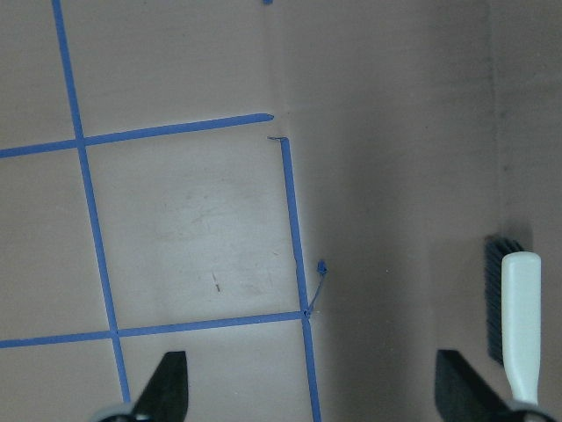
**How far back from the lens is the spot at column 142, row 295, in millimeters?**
502mm

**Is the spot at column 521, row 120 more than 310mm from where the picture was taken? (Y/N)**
Y

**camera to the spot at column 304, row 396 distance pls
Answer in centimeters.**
51cm

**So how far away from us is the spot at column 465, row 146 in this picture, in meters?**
0.46m

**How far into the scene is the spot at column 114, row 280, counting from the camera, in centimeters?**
50cm

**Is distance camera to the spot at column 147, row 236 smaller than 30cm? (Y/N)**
N

